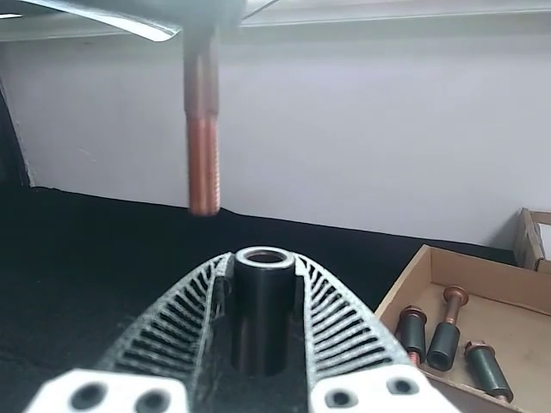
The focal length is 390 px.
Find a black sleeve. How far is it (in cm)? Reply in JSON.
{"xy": [262, 309], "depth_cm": 12.0}
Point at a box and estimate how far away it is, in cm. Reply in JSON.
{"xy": [508, 285], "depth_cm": 34.8}
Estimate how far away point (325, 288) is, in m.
0.110
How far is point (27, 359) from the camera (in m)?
0.360
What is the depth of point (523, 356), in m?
0.296
